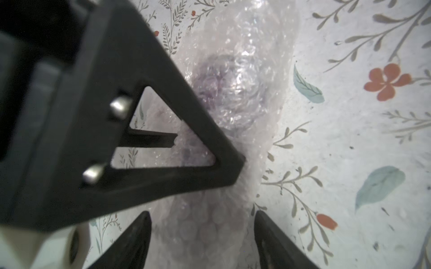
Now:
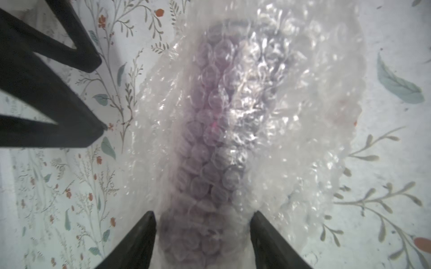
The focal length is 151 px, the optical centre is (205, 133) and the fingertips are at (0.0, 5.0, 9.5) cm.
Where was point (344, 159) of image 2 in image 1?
[270, 147]
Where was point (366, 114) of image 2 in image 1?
[285, 111]
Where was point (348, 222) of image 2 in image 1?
[271, 200]
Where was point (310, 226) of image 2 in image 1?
[246, 204]
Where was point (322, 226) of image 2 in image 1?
[252, 203]
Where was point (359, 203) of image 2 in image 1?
[278, 184]
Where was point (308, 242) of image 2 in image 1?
[244, 218]
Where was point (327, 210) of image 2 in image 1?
[256, 190]
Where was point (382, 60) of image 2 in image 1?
[296, 69]
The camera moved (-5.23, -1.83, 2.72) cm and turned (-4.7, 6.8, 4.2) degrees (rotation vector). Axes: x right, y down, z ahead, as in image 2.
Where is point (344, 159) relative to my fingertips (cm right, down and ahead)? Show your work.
Same point in image 1: (270, 147)
Lens distortion: small
Without the rotation = (270, 147) rotated by (4.7, -6.8, -4.2) degrees = (250, 130)
Parallax in x = 250 − 344 = -94 px
Pixels from centre = 250 − 205 = 45 px
Depth = (focal length × move right − pixels from centre × move ahead) / parallax = (151 × (-5.23) − 45 × 2.72) / (-94) = (-789.73 − 122.4) / (-94) = -912.13 / (-94) = 9.7 cm
Right of the camera = (x − centre x) × depth / focal length = (344 − 205) × 9.7 / 151 = 8.9 cm
Down from the camera = (y − centre y) × depth / focal length = (159 − 133) × 9.7 / 151 = 1.7 cm
Offset = (right, down, depth) − fingertips = (8.9, 1.7, 9.7) − (0.0, 5.0, 9.5) = (8.9, -3.3, 0.2) cm
Would the fingertips close on that exact spot? no
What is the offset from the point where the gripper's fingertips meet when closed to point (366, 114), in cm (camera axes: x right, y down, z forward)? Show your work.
Same point in image 1: (285, 111)
Lens distortion: small
Without the rotation = (285, 111) rotated by (4.7, -6.8, -4.2) degrees = (262, 95)
Parallax in x = 262 − 366 = -104 px
Pixels from centre = 262 − 205 = 57 px
Depth = (focal length × move right − pixels from centre × move ahead) / parallax = (151 × (-5.23) − 57 × 2.72) / (-104) = (-789.73 − 155.04) / (-104) = -944.77 / (-104) = 9.1 cm
Right of the camera = (x − centre x) × depth / focal length = (366 − 205) × 9.1 / 151 = 9.7 cm
Down from the camera = (y − centre y) × depth / focal length = (114 − 133) × 9.1 / 151 = -1.1 cm
Offset = (right, down, depth) − fingertips = (9.7, -1.1, 9.1) − (0.0, 5.0, 9.5) = (9.7, -6.1, -0.4) cm
Would the fingertips close on that exact spot? no
